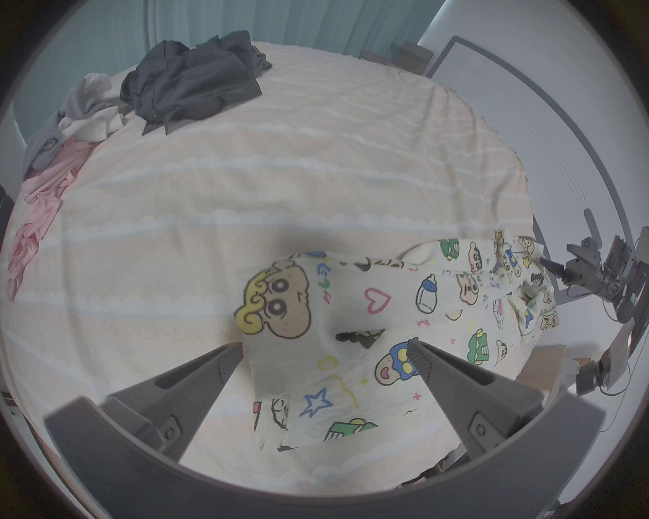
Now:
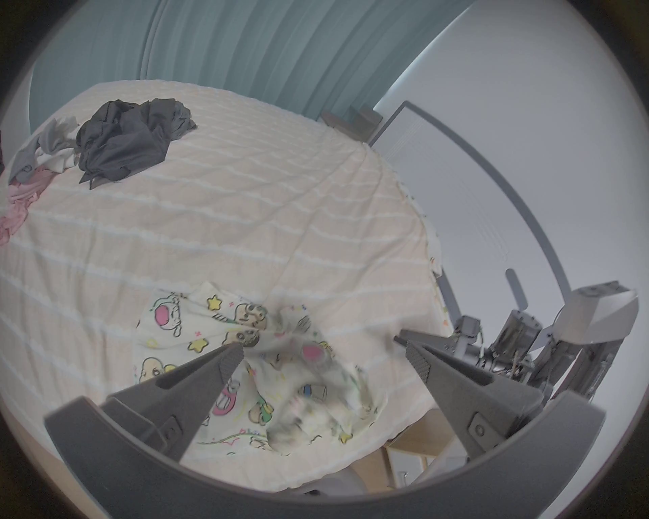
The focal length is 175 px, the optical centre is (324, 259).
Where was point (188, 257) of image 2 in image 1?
[375, 188]
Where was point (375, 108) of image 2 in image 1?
[420, 44]
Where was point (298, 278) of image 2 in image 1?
[464, 209]
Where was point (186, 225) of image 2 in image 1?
[348, 152]
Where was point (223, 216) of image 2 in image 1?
[378, 145]
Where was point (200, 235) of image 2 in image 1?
[371, 163]
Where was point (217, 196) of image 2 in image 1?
[357, 125]
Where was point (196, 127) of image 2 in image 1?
[271, 67]
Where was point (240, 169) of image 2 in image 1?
[353, 100]
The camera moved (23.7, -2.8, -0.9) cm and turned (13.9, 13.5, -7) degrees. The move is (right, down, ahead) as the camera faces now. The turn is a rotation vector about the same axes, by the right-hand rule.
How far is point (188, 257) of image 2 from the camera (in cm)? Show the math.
Same point in image 1: (375, 188)
Lens distortion: too large to triangulate
Depth by eye ≈ 23.8 cm
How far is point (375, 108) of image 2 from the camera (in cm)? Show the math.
Same point in image 1: (420, 44)
Lens distortion: too large to triangulate
Depth by eye ≈ 110.4 cm
